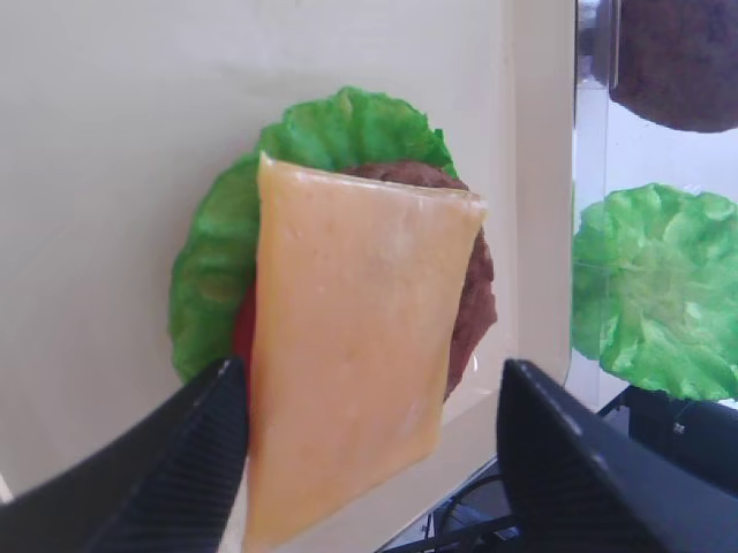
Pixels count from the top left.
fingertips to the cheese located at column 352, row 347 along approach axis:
12 millimeters
